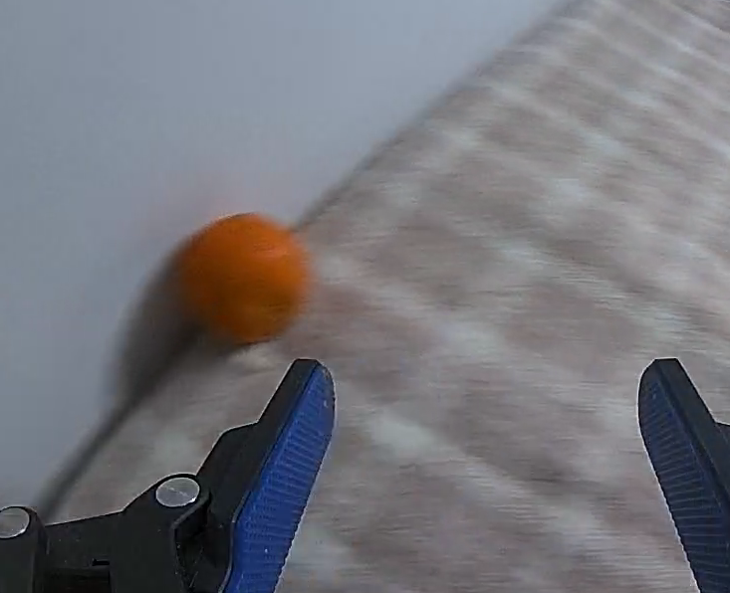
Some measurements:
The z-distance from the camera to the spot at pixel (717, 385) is 6.6 inches.
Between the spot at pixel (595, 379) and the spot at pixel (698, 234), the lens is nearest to the spot at pixel (595, 379).
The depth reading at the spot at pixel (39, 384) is 5.7 inches.
